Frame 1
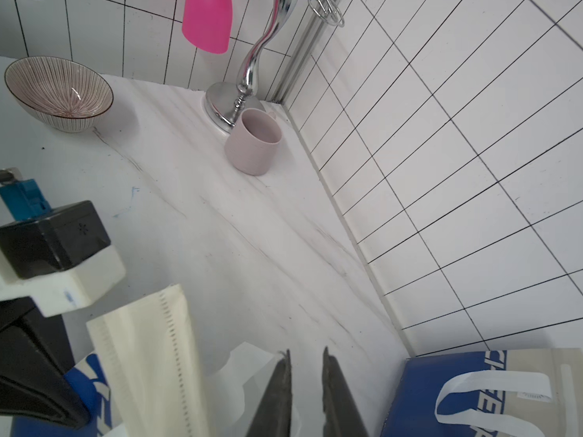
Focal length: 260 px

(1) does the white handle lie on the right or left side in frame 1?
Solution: right
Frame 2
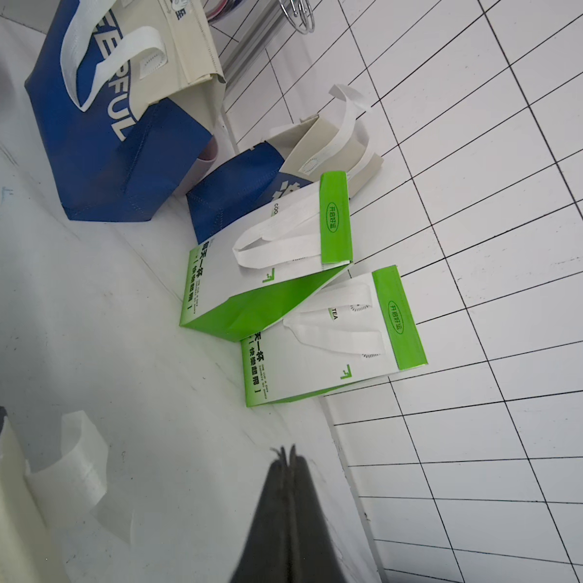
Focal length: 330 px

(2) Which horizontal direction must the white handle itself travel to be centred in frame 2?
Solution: right
